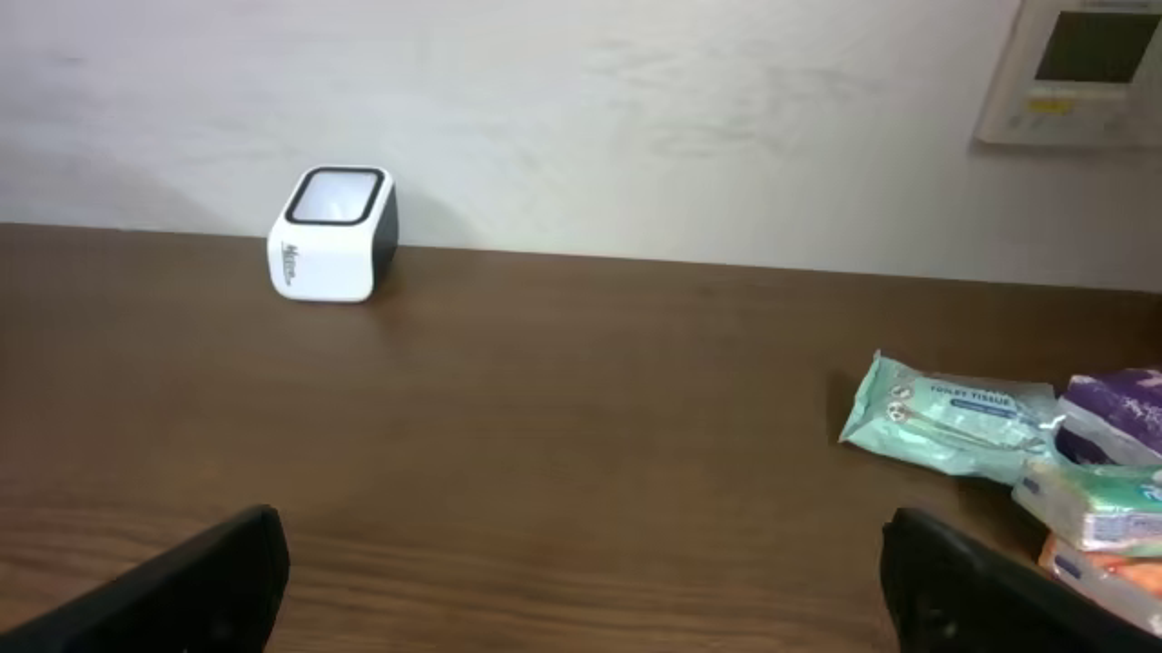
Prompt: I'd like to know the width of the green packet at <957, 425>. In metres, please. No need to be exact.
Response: 0.06 m

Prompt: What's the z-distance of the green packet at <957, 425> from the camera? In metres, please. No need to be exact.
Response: 0.34 m

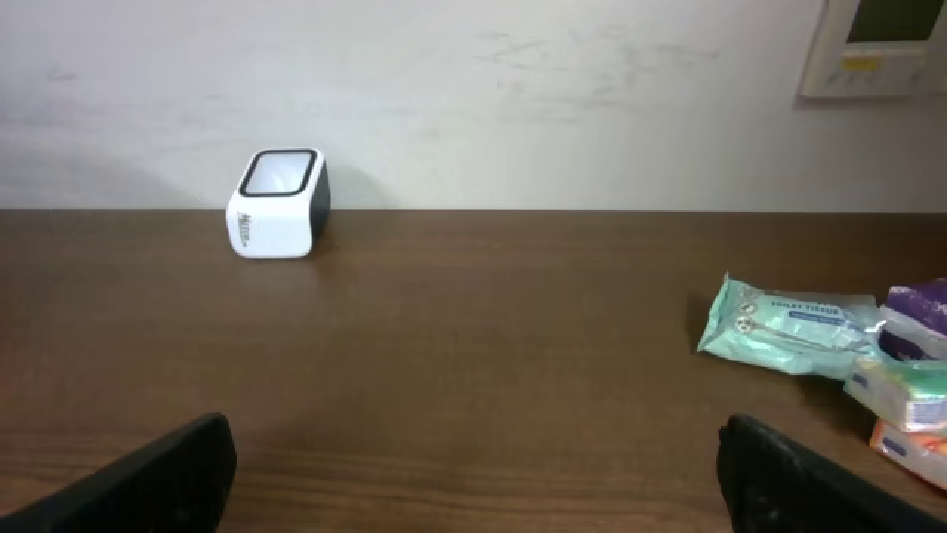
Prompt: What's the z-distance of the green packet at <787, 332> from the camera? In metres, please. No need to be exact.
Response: 0.34 m

